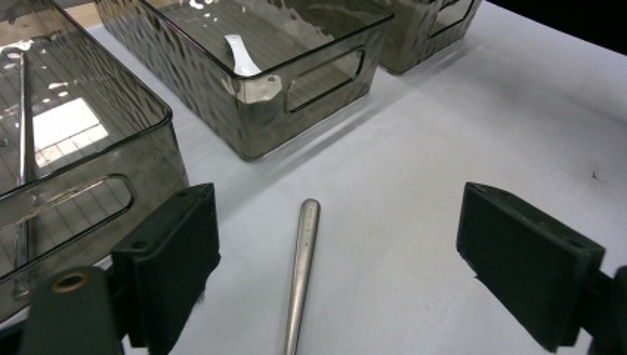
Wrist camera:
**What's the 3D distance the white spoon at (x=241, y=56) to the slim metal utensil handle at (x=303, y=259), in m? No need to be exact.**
They're about 0.20 m apart.

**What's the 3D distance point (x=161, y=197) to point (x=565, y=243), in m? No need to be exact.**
They're about 0.19 m apart.

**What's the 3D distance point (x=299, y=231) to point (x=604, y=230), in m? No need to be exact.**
They're about 0.23 m apart.

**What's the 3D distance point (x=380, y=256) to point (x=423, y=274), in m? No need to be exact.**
They're about 0.03 m apart.

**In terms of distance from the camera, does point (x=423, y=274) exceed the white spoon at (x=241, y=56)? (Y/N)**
N.

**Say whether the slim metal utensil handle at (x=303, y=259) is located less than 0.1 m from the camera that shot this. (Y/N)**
N.

